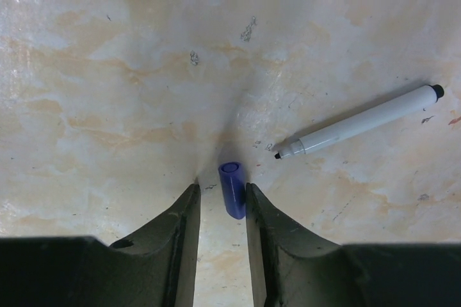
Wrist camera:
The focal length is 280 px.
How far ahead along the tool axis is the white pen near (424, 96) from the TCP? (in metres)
0.024 metres
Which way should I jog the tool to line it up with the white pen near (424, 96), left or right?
right
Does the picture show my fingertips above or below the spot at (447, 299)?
above
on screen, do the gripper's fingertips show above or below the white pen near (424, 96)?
below
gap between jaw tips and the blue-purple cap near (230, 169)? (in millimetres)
15 millimetres
